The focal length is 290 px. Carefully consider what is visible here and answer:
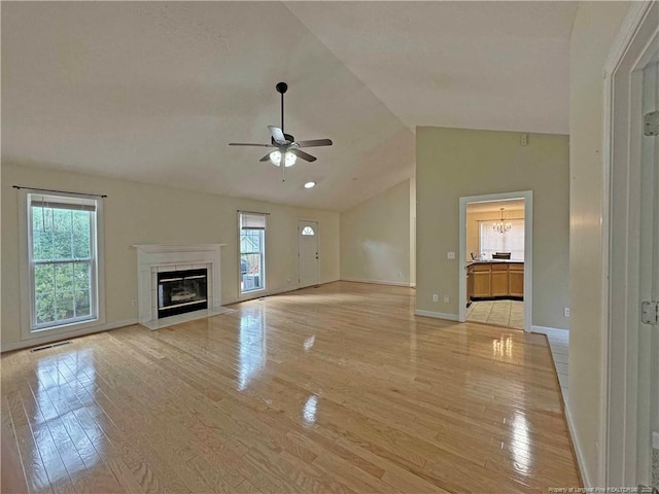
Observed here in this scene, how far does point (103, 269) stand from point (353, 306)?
4.40 metres

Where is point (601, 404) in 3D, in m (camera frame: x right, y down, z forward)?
(1.22, 0.71, 1.31)

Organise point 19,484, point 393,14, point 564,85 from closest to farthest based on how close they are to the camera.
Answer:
point 19,484, point 393,14, point 564,85

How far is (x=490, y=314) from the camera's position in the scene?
5.33 metres

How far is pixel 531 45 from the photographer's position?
7.04 feet

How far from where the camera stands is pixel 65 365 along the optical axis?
10.7 feet

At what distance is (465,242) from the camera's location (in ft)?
15.8

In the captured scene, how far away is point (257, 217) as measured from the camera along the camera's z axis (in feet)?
23.7

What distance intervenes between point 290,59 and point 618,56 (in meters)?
3.08

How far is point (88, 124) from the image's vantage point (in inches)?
133

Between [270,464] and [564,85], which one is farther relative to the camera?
[564,85]

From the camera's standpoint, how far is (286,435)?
2.04m

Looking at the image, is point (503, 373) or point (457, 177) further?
point (457, 177)

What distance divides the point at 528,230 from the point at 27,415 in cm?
588

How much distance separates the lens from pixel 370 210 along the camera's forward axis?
9.36 meters

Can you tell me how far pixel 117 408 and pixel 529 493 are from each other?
292 centimetres

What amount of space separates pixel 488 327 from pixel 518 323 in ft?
1.95

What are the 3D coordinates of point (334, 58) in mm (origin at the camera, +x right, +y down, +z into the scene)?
(54, -2185, 3395)

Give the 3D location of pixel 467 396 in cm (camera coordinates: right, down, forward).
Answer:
(119, 129, 253)

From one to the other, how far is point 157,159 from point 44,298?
246 cm

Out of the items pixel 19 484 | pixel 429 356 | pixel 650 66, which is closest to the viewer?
pixel 650 66

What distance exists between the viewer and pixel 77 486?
164cm
